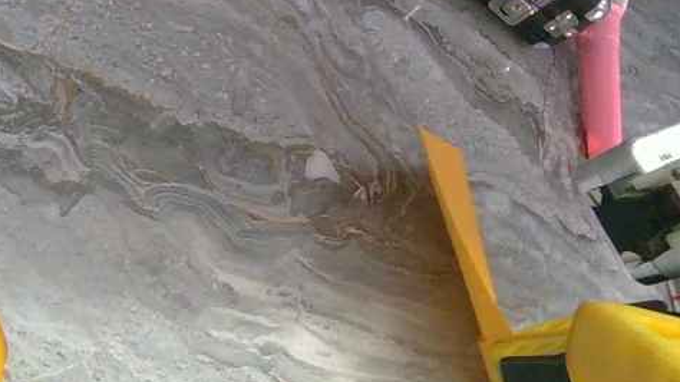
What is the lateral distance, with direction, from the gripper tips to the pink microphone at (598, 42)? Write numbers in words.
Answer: twenty-five centimetres to the right
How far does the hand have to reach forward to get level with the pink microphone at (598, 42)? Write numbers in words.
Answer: thirty-seven centimetres
